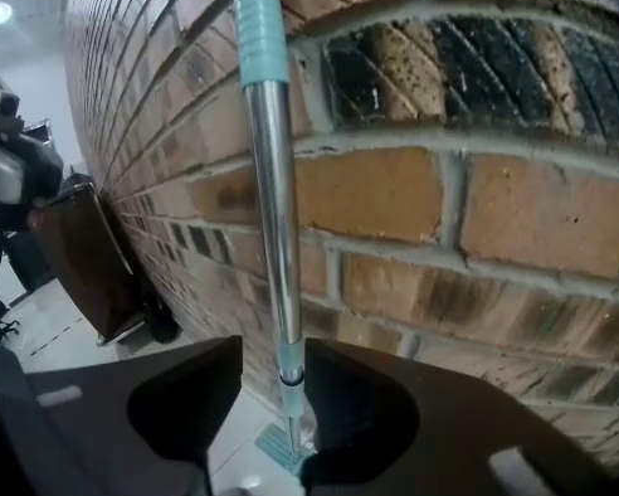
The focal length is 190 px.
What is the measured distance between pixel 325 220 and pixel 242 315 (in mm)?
238

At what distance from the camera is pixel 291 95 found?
3.59 inches

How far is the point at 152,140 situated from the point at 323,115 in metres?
0.254

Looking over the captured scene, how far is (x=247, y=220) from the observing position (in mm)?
163

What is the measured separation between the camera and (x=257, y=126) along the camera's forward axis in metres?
0.085

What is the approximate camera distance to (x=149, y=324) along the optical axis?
0.906m

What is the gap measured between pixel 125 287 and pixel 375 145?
1395 mm

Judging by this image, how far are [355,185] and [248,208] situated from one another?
0.093 m

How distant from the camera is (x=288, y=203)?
0.329 ft

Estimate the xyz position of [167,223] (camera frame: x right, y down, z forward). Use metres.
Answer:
(-0.256, -0.046, 0.286)

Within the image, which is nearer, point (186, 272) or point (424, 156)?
point (424, 156)

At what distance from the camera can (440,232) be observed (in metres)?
0.091

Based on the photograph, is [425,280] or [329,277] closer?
[425,280]

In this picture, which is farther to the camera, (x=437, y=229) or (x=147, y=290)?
(x=147, y=290)

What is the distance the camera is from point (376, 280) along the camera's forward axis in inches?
4.92

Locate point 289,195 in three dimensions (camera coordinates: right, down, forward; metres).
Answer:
(-0.010, -0.028, 0.100)

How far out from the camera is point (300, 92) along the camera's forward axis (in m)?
0.088
